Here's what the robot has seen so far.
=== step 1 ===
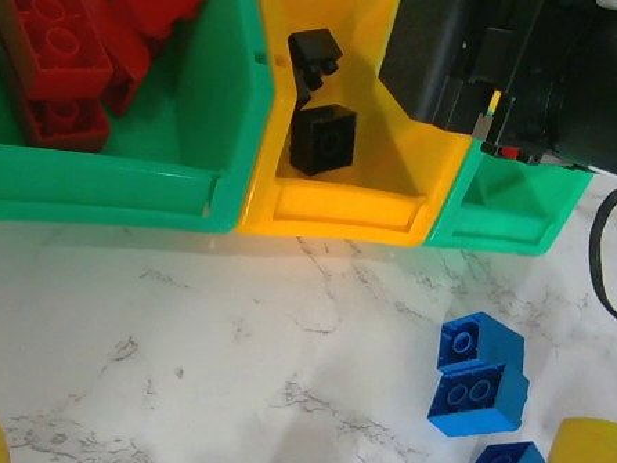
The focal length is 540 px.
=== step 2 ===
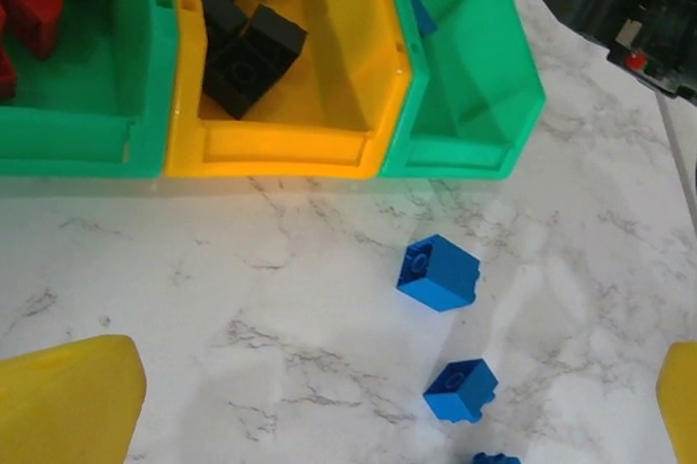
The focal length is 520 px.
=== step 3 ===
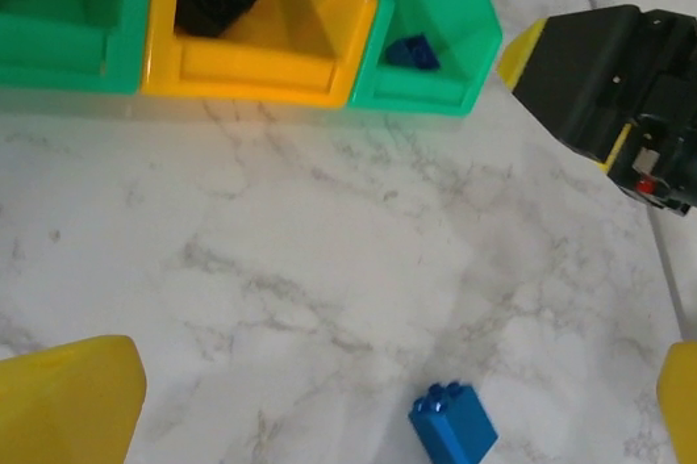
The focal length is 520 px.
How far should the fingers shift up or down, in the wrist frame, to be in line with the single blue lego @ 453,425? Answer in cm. Down 18.2 centimetres
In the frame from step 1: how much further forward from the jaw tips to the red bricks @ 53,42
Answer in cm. Approximately 16.5 centimetres
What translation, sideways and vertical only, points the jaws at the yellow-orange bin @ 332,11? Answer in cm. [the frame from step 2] Left 4.7 centimetres; up 1.9 centimetres
